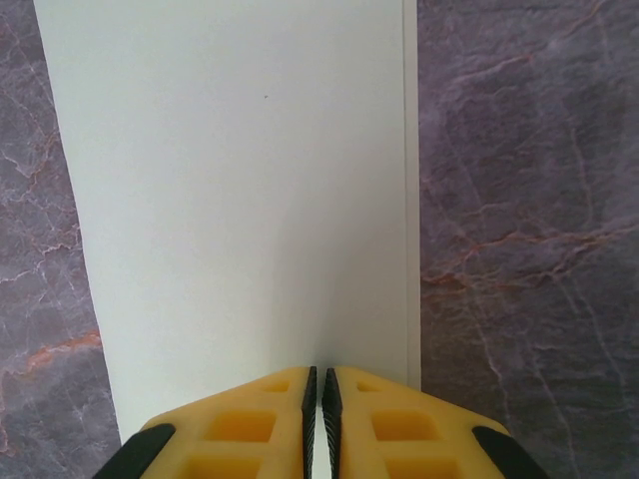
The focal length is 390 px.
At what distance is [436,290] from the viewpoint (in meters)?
0.077

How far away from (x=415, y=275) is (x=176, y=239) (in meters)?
0.062

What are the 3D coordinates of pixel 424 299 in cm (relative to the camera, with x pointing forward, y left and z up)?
(7.9, -2.0, -1.3)

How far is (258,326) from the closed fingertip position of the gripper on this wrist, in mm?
21

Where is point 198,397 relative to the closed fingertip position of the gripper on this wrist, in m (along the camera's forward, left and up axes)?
(0.020, 0.037, -0.012)

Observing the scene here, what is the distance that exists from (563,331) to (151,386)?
0.114 metres

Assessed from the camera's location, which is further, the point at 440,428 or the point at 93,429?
the point at 93,429

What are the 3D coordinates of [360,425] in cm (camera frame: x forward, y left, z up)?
(6.3, -0.6, -3.1)

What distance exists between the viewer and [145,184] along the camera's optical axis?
10.2 centimetres

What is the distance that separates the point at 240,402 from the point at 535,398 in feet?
0.184

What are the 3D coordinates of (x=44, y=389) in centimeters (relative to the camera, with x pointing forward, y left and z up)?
(14.8, 10.7, -5.9)

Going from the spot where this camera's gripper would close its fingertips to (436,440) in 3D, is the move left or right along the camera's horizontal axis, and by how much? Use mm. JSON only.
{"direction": "right", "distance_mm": 18}

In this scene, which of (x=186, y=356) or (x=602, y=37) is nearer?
(x=602, y=37)

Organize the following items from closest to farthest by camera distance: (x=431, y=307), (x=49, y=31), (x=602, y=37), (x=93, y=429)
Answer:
(x=602, y=37), (x=431, y=307), (x=49, y=31), (x=93, y=429)

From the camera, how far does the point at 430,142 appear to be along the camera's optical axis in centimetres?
7.1

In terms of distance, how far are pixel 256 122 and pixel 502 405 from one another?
77 millimetres

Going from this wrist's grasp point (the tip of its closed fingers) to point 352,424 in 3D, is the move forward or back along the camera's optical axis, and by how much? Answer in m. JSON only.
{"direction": "back", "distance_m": 0.030}

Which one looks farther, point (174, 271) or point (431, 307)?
point (174, 271)

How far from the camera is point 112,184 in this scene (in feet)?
0.351

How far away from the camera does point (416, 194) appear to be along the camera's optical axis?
0.074 m

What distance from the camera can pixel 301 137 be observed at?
8.1 cm

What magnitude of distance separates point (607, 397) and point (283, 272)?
0.067 metres

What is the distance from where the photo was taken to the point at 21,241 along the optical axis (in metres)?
0.131

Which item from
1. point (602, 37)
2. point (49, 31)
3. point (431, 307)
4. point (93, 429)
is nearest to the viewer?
point (602, 37)

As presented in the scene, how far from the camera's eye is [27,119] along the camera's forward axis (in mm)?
115

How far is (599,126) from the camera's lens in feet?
0.199
